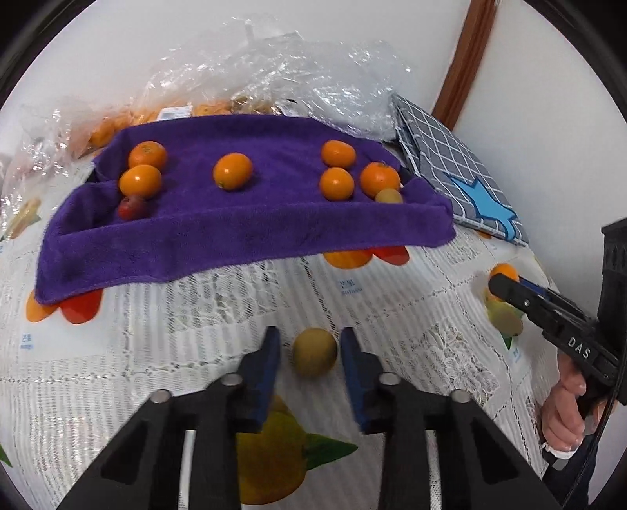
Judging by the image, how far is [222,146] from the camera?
0.249 m

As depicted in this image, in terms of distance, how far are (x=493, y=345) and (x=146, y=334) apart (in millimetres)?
257

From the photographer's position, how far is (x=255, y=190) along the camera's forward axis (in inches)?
8.03

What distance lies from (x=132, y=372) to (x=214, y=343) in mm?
52

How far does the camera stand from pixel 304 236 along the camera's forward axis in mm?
162

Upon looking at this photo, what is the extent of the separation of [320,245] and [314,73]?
313 millimetres

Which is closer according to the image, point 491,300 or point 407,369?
point 407,369

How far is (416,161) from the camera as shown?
0.307m

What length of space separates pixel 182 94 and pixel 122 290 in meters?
0.332

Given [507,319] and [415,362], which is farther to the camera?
[507,319]

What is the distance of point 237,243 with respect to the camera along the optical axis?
14.4cm

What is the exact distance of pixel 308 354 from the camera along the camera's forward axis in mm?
109

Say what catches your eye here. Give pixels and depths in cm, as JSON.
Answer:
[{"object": "purple towel", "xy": [251, 235], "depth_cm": 14.5}, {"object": "small red fruit", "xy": [132, 207], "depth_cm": 14.0}, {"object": "small yellow-green fruit", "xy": [314, 352], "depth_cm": 10.9}]

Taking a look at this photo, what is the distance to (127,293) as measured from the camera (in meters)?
0.123

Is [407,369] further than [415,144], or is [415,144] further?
[415,144]

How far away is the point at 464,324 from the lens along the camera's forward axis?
0.548ft

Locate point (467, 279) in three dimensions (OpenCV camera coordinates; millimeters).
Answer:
(158, 8, 203)

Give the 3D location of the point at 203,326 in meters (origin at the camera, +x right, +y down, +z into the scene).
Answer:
(-0.060, 0.031, 0.125)
